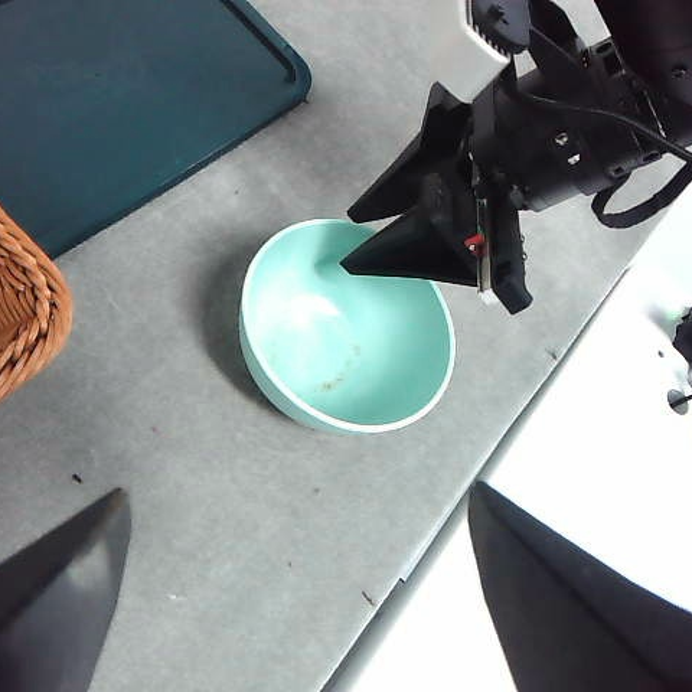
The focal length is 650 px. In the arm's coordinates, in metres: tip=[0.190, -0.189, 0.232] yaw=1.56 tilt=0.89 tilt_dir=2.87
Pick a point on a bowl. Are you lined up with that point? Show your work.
Bowl: at (349, 339)
Going straight down, the gripper lands at: (164, 622)
Error right in the picture ≈ 0.095 m
Error up in the picture ≈ 0.161 m
Picture right, in the arm's axes = (cos(yaw), sin(yaw)) = (cos(1.56), sin(1.56)) = (0.011, 1.000)
Picture up, in the arm's axes = (-sin(yaw), cos(yaw)) = (-1.000, 0.011)
Move = error right * picture right + error up * picture up = 0.095 * (0.011, 1.000) + 0.161 * (-1.000, 0.011) = (-0.160, 0.097) m
Goal = tip + move = (0.190, -0.189) + (-0.160, 0.097) = (0.030, -0.092) m
Length of the move = sqrt((-0.160)^2 + 0.097^2) = 0.187 m
Lined up (within 0.02 m)? 0.187 >= 0.02, so no
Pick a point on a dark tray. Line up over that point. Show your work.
Dark tray: at (77, 101)
Going straight down, the gripper lands at: (164, 622)
Error right in the picture ≈ -0.081 m
Error up in the picture ≈ 0.281 m
Picture right, in the arm's axes = (cos(yaw), sin(yaw)) = (cos(1.56), sin(1.56)) = (0.011, 1.000)
Picture up, in the arm's axes = (-sin(yaw), cos(yaw)) = (-1.000, 0.011)
Move = error right * picture right + error up * picture up = -0.081 * (0.011, 1.000) + 0.281 * (-1.000, 0.011) = (-0.282, -0.078) m
Goal = tip + move = (0.190, -0.189) + (-0.282, -0.078) = (-0.092, -0.267) m
Length of the move = sqrt((-0.282)^2 + (-0.078)^2) = 0.293 m
Lined up before the move (within 0.02 m)? 0.293 >= 0.02, so no
